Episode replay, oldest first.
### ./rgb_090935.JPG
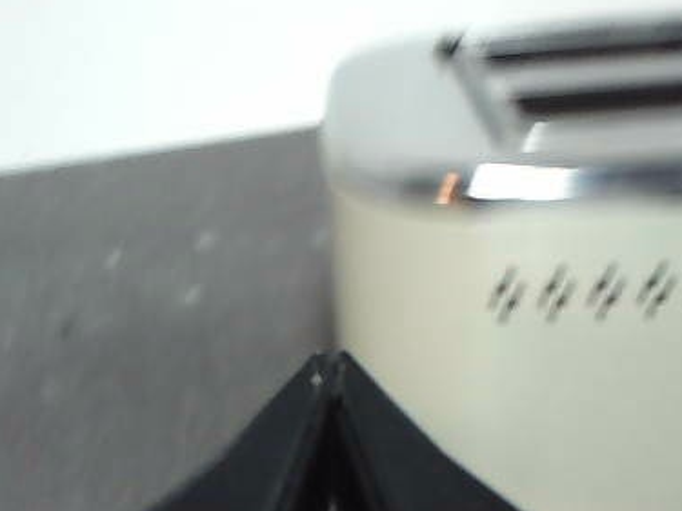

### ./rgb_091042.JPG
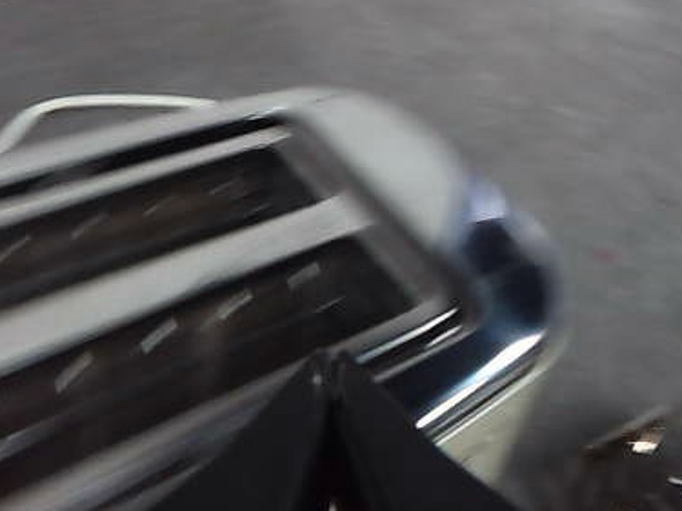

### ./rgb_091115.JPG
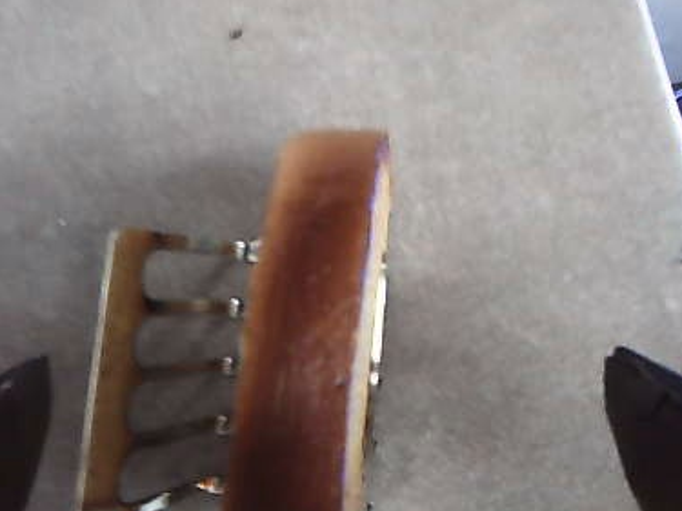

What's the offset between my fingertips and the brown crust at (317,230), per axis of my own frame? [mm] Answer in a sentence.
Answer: Go 2 mm left, 23 mm up and 8 mm forward.
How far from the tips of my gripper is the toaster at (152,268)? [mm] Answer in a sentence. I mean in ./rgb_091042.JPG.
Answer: It measures 123 mm.
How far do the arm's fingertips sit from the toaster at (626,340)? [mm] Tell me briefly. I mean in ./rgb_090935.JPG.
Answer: 125 mm in a straight line.
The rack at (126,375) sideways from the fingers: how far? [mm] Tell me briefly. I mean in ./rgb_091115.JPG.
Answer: Just about 56 mm left.
